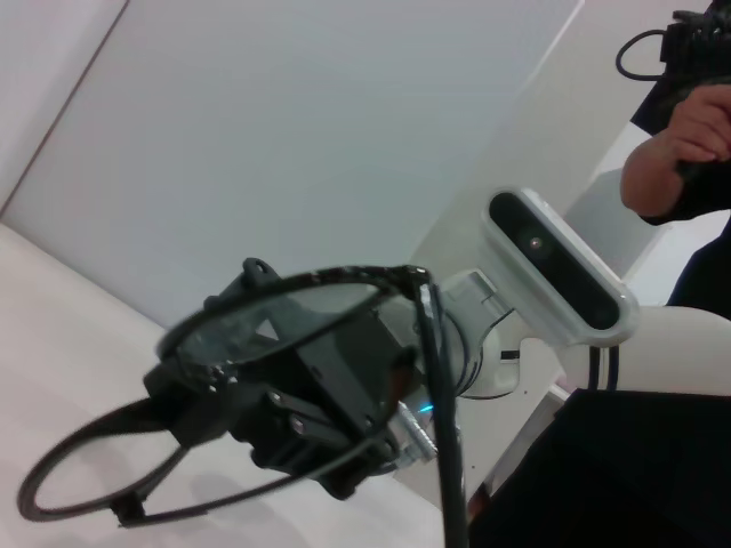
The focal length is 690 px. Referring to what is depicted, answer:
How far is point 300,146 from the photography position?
2.406 ft

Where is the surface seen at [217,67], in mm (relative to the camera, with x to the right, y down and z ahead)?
(-146, -219, 730)

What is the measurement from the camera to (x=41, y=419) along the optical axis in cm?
45.5

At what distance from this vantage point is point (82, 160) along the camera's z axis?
735 mm

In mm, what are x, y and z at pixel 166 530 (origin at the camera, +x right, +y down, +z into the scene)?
(-117, 155, 428)

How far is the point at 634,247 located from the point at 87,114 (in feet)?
7.387

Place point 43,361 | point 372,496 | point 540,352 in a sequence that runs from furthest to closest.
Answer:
point 540,352 > point 372,496 > point 43,361

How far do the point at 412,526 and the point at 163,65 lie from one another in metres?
0.530

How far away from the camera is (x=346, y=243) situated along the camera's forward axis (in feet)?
2.428

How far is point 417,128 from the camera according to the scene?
733 millimetres

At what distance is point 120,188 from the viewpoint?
0.737 meters

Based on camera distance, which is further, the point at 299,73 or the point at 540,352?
the point at 540,352

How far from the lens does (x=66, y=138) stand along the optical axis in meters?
0.734

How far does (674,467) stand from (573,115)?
1.142 meters

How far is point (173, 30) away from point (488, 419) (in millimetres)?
1269

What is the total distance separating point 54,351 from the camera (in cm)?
55.2

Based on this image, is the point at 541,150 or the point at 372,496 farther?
the point at 541,150

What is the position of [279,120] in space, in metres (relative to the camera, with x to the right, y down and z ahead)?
(-0.082, -0.165, 0.732)

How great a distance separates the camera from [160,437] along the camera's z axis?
0.530 metres

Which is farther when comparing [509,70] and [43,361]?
[509,70]

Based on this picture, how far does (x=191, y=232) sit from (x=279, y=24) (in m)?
0.236

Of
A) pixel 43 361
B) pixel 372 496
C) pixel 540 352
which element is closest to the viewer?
pixel 43 361

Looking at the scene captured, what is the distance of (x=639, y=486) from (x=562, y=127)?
44.04 inches
